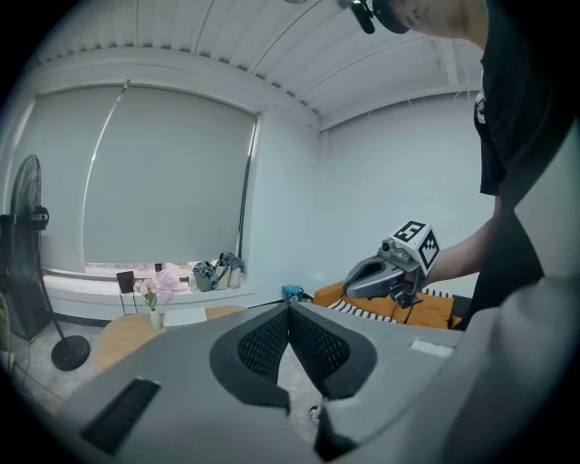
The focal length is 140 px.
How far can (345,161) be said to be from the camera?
1696 mm

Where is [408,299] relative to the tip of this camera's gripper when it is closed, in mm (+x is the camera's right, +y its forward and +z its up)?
(215, 82, -71)

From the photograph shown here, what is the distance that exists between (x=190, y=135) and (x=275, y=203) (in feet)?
4.123

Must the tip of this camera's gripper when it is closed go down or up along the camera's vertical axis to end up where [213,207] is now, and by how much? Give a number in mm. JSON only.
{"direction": "up", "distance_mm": 346}

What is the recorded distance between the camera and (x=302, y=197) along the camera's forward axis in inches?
72.84

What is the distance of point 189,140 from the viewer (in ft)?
3.700

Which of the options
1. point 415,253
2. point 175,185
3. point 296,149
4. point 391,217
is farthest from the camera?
point 296,149

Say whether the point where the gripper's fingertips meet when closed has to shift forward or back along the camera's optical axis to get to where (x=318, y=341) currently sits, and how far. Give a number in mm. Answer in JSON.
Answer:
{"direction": "back", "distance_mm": 42}

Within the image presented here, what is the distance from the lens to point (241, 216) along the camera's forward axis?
1.628 m

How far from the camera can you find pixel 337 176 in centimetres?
180.1

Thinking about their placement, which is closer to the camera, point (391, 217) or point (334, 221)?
point (391, 217)

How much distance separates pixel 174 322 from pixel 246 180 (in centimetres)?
156.6

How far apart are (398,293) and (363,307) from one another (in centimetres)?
117.0

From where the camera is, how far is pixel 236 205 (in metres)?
1.585

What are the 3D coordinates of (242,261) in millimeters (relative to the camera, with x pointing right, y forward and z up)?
(-534, 1527, -331)

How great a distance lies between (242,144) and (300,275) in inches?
76.87

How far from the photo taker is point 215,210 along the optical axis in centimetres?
143.3

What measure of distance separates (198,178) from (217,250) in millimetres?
843

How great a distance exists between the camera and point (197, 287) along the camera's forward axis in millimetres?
1182

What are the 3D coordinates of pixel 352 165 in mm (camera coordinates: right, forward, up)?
(861, 1621, 906)

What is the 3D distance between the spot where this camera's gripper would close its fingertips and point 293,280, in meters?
1.879

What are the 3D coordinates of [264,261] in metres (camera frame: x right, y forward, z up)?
(-0.287, 1.583, -0.337)

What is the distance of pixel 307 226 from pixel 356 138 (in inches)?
56.56

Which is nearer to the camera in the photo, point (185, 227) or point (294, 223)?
point (185, 227)

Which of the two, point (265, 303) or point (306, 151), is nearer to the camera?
point (265, 303)

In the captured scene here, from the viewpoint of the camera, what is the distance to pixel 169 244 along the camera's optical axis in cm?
115.6

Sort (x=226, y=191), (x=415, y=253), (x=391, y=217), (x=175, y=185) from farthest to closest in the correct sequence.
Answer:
(x=226, y=191)
(x=391, y=217)
(x=175, y=185)
(x=415, y=253)
